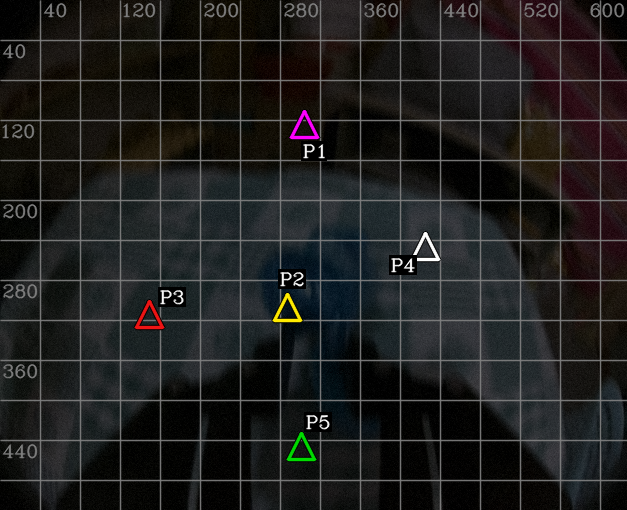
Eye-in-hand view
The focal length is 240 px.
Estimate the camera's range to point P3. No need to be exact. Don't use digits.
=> Sixteen centimetres
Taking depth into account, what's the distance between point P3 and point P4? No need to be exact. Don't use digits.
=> Twenty-seven centimetres
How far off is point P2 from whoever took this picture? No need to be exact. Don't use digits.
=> Ten centimetres
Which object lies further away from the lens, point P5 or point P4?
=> Point P4
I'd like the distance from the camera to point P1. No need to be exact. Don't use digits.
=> Forty-eight centimetres
